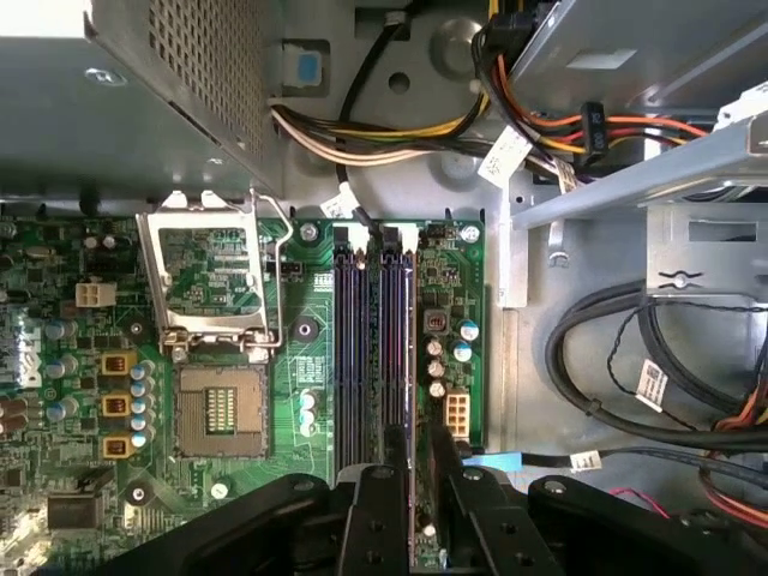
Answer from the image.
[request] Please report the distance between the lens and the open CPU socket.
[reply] 21.1 cm
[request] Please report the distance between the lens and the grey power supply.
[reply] 8.5 cm
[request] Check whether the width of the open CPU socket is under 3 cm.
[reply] no
